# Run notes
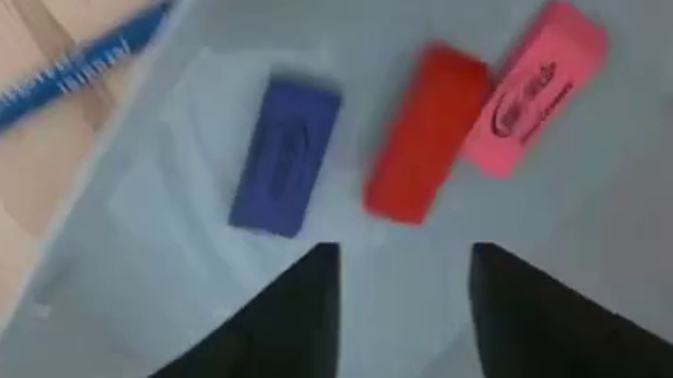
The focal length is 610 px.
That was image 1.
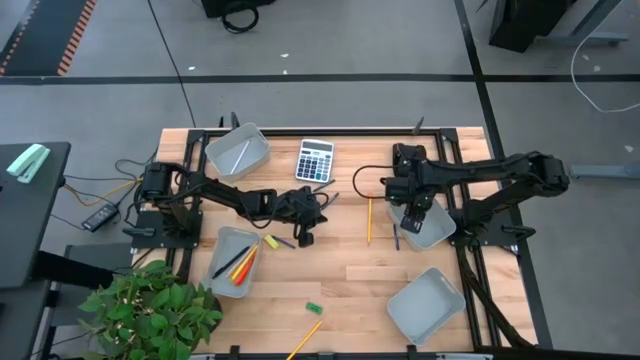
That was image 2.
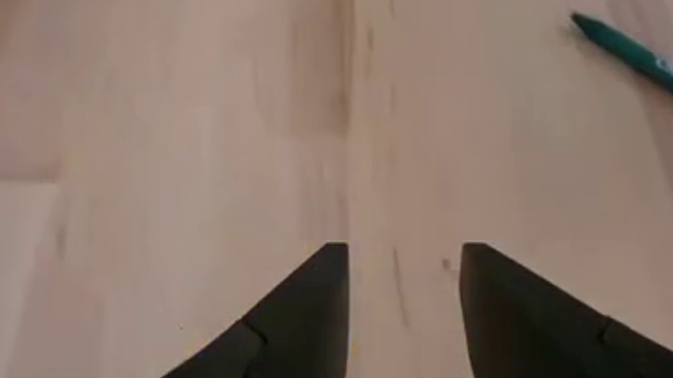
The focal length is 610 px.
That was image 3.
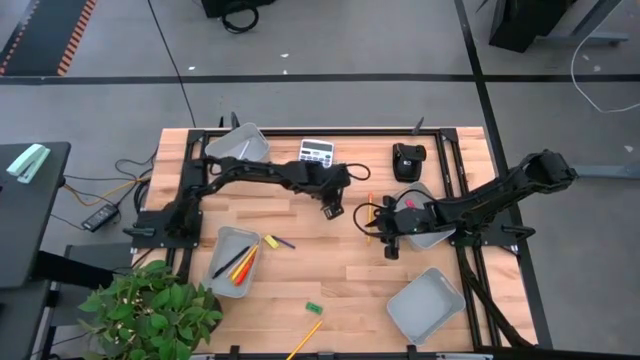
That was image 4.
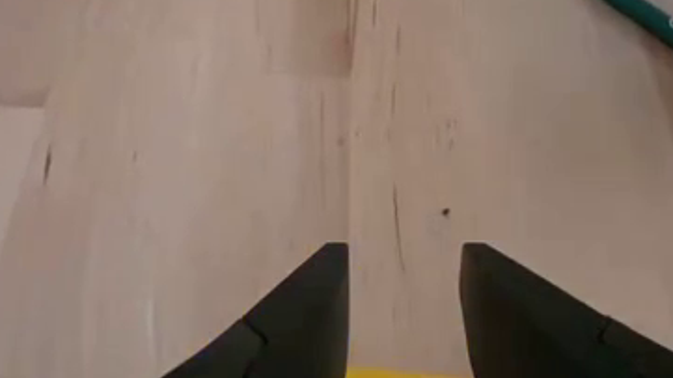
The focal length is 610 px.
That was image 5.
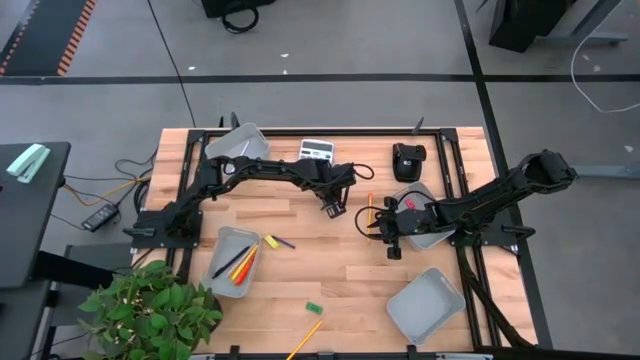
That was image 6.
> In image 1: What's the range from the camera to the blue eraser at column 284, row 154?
6.8 inches
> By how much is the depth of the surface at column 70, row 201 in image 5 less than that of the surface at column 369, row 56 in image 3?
2.2 inches
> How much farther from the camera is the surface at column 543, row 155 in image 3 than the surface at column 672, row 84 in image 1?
1.2 inches
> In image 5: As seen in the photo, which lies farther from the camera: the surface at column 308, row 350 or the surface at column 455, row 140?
The surface at column 455, row 140
